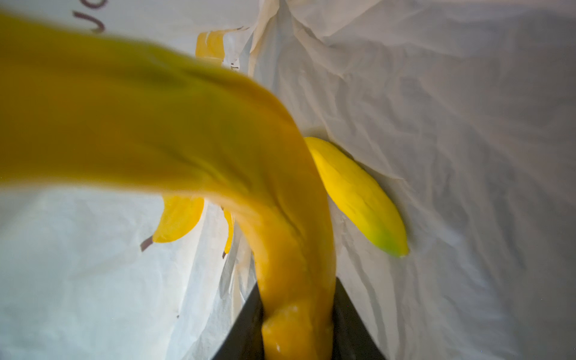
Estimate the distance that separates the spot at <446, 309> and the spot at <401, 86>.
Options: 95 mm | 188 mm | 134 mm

134 mm

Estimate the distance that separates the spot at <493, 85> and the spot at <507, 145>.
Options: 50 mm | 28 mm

28 mm

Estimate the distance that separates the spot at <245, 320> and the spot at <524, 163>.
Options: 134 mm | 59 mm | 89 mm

134 mm

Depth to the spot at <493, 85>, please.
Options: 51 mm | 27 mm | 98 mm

98 mm

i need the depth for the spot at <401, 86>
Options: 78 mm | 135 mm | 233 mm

135 mm

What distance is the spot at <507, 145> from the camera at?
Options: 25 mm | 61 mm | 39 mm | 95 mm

95 mm

